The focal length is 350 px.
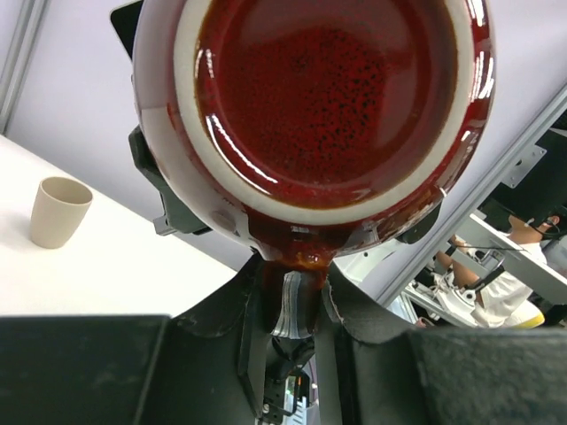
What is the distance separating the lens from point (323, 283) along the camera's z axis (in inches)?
3.86

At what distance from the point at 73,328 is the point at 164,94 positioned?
61mm

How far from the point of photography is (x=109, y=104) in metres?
0.787

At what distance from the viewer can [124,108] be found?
0.787 metres

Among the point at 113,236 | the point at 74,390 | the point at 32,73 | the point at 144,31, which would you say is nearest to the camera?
the point at 74,390

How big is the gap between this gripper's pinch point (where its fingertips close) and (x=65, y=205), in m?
0.527

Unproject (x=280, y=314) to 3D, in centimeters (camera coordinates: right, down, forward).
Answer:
(-0.2, 2.3, 7.9)

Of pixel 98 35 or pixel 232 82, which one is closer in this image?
pixel 232 82

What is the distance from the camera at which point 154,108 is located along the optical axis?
82 mm

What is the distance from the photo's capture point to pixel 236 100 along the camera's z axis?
3.25 inches

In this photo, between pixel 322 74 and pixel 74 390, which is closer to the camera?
pixel 74 390

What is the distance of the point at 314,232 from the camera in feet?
0.289

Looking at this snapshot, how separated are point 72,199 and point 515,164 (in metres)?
0.925

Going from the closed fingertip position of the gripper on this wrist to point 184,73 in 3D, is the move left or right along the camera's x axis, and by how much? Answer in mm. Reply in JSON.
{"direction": "left", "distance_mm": 24}

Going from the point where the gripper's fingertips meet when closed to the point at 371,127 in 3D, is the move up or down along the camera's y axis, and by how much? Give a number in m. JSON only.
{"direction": "up", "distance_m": 0.040}

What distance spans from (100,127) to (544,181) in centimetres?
107.6

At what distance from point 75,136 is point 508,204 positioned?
108.3 cm

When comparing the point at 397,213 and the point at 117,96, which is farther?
the point at 117,96

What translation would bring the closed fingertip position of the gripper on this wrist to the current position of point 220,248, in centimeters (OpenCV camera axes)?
(-17.5, 7.1, 73.7)

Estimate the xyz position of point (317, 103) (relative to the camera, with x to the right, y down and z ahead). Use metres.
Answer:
(0.007, -0.027, 0.084)

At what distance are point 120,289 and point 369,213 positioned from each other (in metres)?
0.610

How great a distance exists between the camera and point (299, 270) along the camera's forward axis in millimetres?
96

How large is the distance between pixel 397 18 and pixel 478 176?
2.774ft

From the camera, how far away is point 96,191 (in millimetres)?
791

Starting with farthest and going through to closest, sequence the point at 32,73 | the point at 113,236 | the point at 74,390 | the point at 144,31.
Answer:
the point at 32,73
the point at 113,236
the point at 144,31
the point at 74,390

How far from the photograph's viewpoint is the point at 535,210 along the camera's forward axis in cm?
83.8

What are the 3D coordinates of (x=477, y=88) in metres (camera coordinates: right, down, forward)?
(0.046, -0.030, 0.084)
